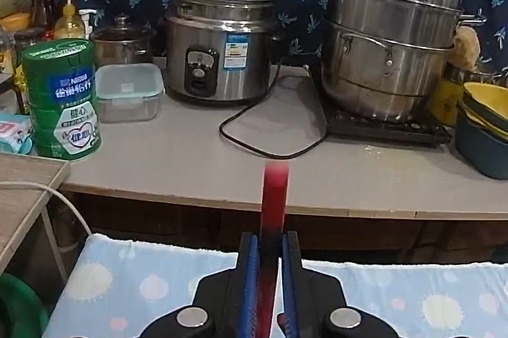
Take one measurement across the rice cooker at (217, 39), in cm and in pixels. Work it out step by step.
Real size: about 22.9 cm
Edges: (167, 39), (273, 39)
Size in pixels = 273 - 167 = 106 px
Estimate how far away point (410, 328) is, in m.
0.41
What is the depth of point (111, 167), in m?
0.60
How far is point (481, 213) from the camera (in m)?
0.60
